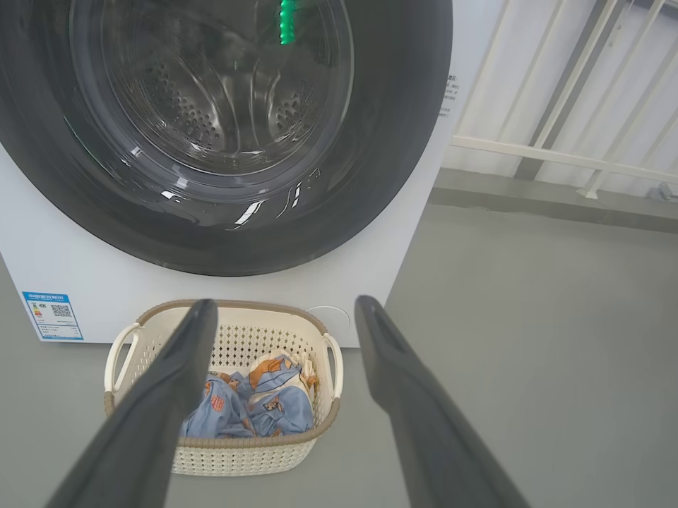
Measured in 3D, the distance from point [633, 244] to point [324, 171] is 148 centimeters.
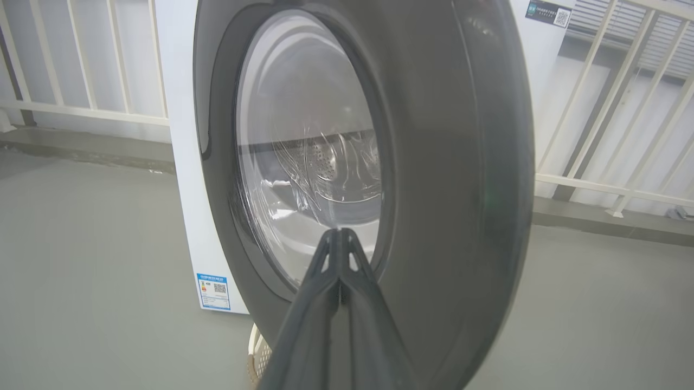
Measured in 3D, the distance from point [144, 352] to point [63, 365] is 14 centimeters.
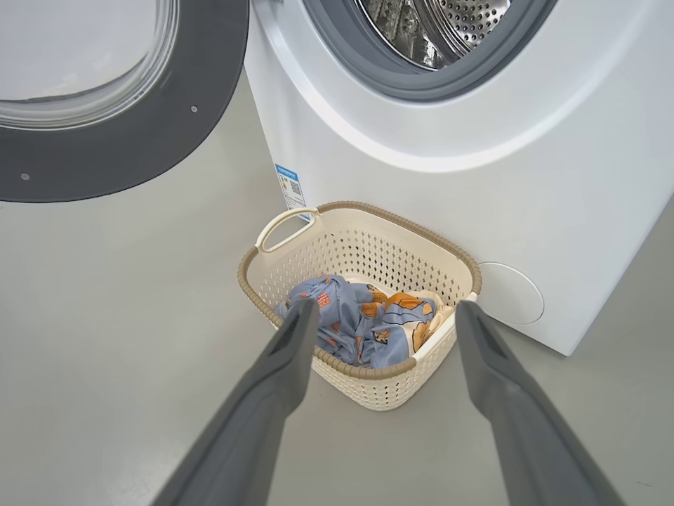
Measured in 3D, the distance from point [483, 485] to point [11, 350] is 69 centimeters.
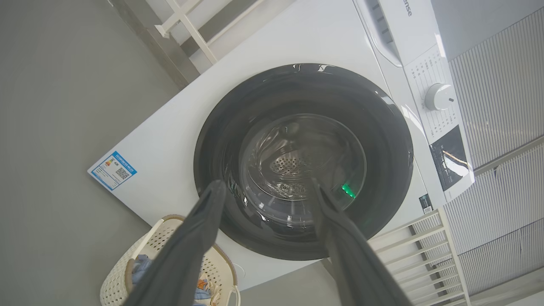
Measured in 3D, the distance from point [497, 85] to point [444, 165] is 125 centimeters.
